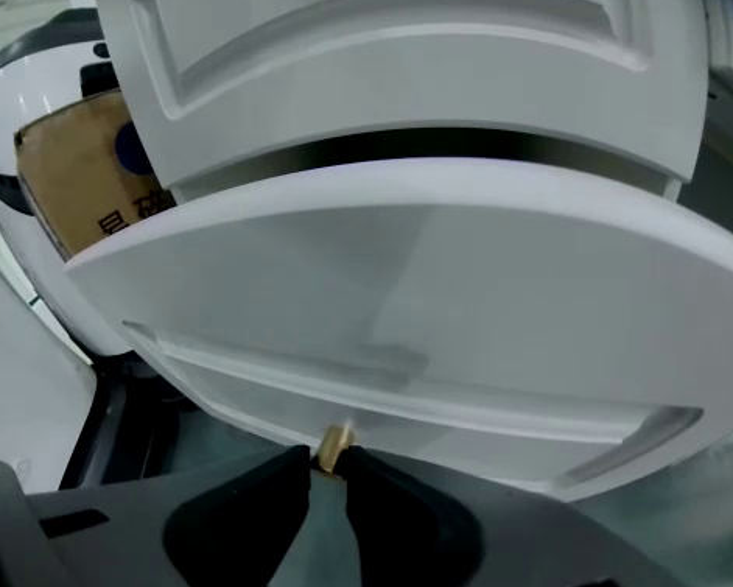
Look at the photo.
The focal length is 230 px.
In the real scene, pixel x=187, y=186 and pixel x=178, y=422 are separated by 0.733m, point to point.
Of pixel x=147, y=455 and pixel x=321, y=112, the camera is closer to pixel x=321, y=112.
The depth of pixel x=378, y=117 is 0.112m.
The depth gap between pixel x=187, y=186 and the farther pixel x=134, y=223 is 0.042m.
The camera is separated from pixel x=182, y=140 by 0.133m.
